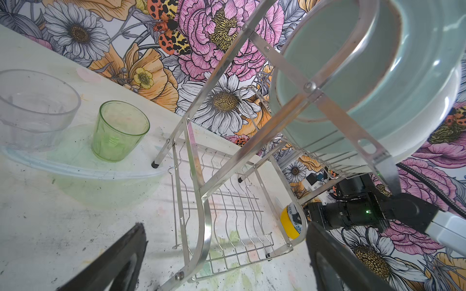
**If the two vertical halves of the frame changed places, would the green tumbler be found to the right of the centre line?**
yes

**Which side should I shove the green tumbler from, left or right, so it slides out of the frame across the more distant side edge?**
left

